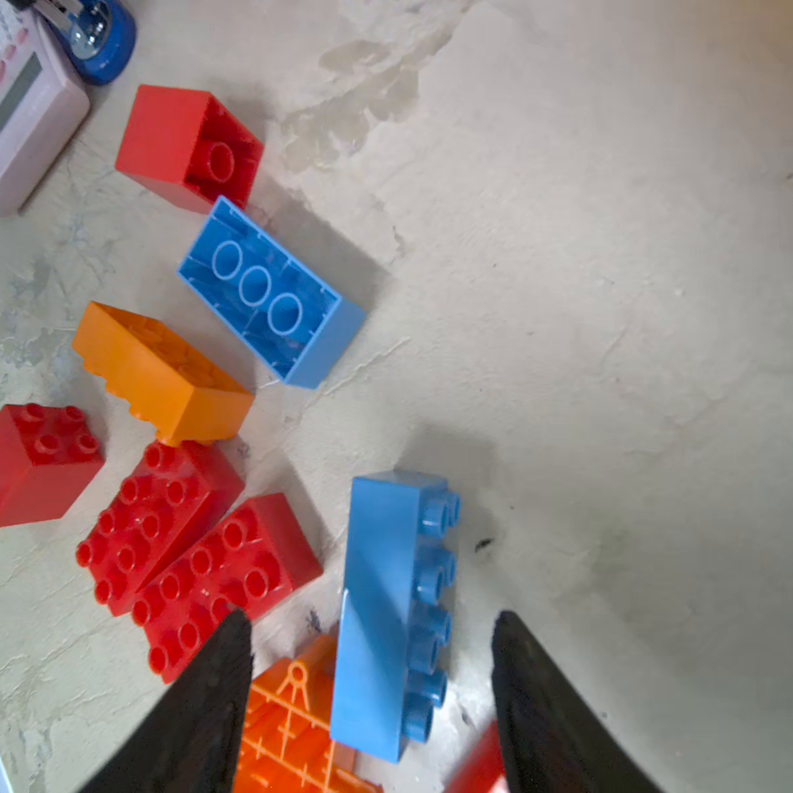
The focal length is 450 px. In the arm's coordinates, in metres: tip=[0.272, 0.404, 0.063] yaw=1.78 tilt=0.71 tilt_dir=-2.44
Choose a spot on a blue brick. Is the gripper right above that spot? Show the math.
Blue brick: pixel (390, 618)
Going straight down, the gripper lands at: (410, 611)
Error right in the image ≈ -0.006 m
Error up in the image ≈ -0.002 m
Image right, in the arm's axes = (cos(yaw), sin(yaw)) = (cos(1.78), sin(1.78)) = (-0.208, 0.978)
Image up, in the arm's axes = (-sin(yaw), cos(yaw)) = (-0.978, -0.208)
Move = error right * image right + error up * image up = -0.006 * (-0.208, 0.978) + (-0.002) * (-0.978, -0.208) = (0.003, -0.005) m
Goal = tip + move = (0.272, 0.404) + (0.003, -0.005) = (0.275, 0.399) m
Length of the move = sqrt(0.003^2 + (-0.005)^2) = 0.006 m
Lined up (within 0.02 m)? 0.006 < 0.02, so yes
